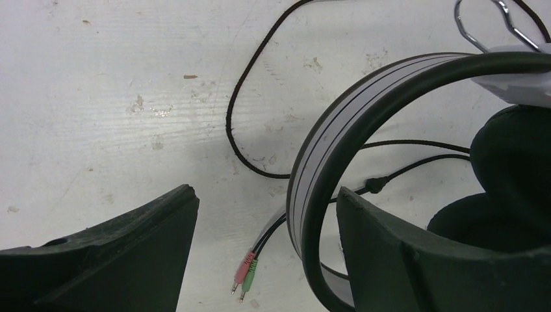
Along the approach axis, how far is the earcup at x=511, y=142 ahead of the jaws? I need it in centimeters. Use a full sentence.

The fingertips would come level with the earcup at x=511, y=142 after a forward move of 1.3 centimeters.

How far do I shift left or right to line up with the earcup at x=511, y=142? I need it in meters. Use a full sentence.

Measured left/right from the fingertips, the earcup at x=511, y=142 sits 0.122 meters right.

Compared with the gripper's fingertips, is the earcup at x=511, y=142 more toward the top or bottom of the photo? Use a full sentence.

The earcup at x=511, y=142 is nearer the top of the photo than the gripper's fingertips.

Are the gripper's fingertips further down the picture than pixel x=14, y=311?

No.

